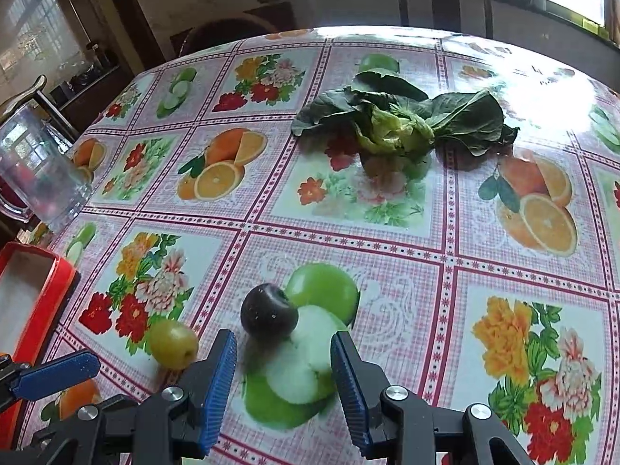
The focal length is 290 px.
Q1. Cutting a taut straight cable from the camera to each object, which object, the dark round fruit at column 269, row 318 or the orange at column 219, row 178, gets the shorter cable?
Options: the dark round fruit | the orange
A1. the dark round fruit

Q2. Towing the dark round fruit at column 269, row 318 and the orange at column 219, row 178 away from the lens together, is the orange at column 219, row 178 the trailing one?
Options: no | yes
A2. no

